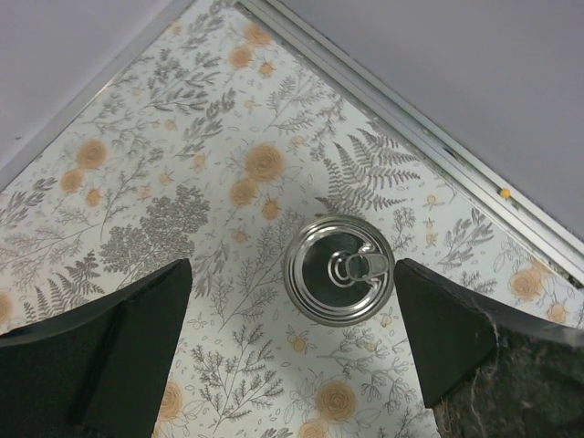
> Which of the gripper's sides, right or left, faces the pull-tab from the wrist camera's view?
Right
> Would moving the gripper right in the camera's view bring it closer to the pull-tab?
Yes
